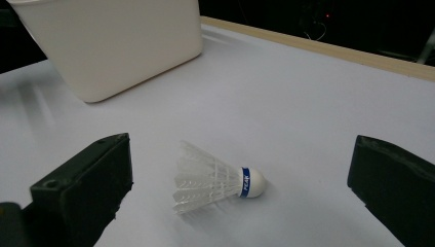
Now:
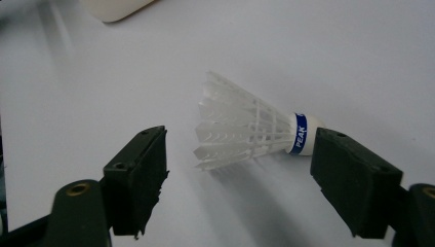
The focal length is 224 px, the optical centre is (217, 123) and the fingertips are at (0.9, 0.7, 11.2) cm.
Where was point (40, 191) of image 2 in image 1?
out of view
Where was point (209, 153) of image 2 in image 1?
[184, 196]
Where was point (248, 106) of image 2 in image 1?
[210, 162]
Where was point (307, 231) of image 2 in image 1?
out of view
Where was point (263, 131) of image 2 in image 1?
[220, 179]
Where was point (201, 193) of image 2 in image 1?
[175, 235]
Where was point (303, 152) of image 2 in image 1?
[249, 195]
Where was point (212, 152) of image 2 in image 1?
[186, 195]
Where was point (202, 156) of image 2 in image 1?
[179, 198]
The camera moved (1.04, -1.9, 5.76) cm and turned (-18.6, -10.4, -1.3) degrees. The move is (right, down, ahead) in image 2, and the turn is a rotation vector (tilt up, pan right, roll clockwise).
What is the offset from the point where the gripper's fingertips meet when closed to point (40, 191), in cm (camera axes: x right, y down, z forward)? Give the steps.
Same point in image 1: out of view, so can't triangulate
Depth by eye ≈ 18.3 cm
Right of the camera ≈ -14.6 cm
Down from the camera ≈ 5.7 cm
Offset = (right, down, depth) − fingertips = (-14.6, 5.7, 18.3) − (0.9, 0.7, 11.2) = (-15.5, 5.0, 7.1) cm
Would the fingertips close on that exact spot? no
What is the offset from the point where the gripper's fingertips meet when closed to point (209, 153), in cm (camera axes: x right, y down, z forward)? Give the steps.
Same point in image 1: (184, 196)
Lens distortion: small
Corrected for the turn = (184, 196) rotated by (18.6, 10.4, 1.3) degrees = (225, 120)
Disparity in y = 120 − 153 = -33 px
Pixels from centre = 120 − 123 = -3 px
Depth = (focal length × move down − pixels from centre × move ahead) ÷ disparity = (224 × (-1.9) − (-3) × 5.76) ÷ (-33) = (-425.6 − (-17.28)) ÷ (-33) = -408.32 ÷ (-33) = 12.4 cm
Right of the camera = (x − centre x) × depth ÷ focal length = (209 − 217) × 12.4 ÷ 224 = -0.4 cm
Down from the camera = (y − centre y) × depth ÷ focal length = (153 − 123) × 12.4 ÷ 224 = 1.7 cm
Offset = (right, down, depth) − fingertips = (-0.4, 1.7, 12.4) − (0.9, 0.7, 11.2) = (-1.3, 1.0, 1.2) cm
Would the fingertips close on that exact spot? maybe
